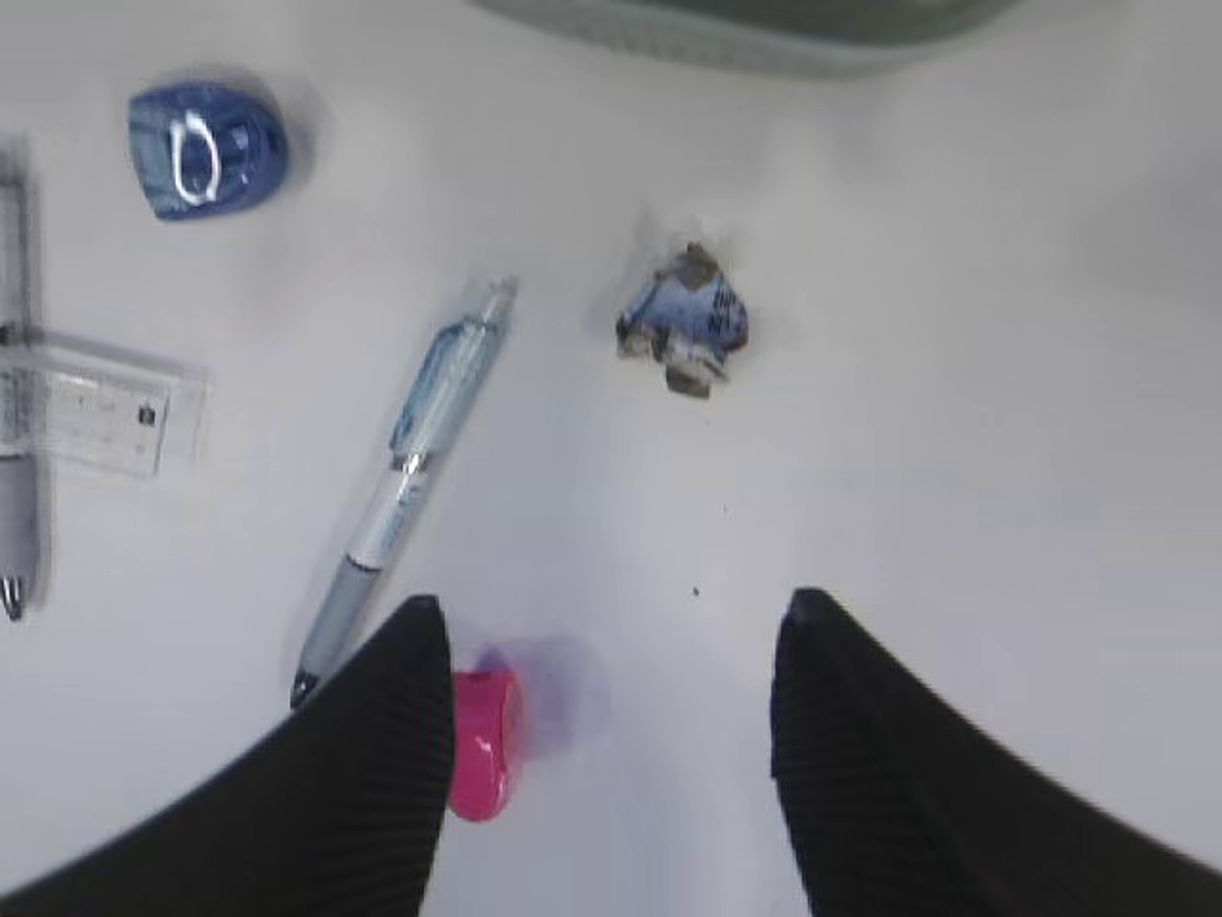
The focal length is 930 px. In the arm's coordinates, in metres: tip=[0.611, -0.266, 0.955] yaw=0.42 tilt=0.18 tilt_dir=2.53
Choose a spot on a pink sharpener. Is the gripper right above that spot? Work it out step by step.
Pink sharpener: at (482, 742)
Where the gripper would land: (645, 362)
Error right in the image ≈ -0.044 m
Error up in the image ≈ -0.101 m
Image right, in the arm's axes = (cos(yaw), sin(yaw)) = (cos(0.42), sin(0.42)) = (0.913, 0.408)
Image up, in the arm's axes = (-sin(yaw), cos(yaw)) = (-0.408, 0.913)
Move = error right × image right + error up × image up = -0.044 × (0.913, 0.408) + (-0.101) × (-0.408, 0.913) = (0.001, -0.110) m
New position = tip + move = (0.611, -0.266) + (0.001, -0.110) = (0.612, -0.376) m
Length of the move = √(0.001² + (-0.110)²) = 0.110 m
Lined up (within 0.02 m)? 0.110 ≥ 0.02, so no
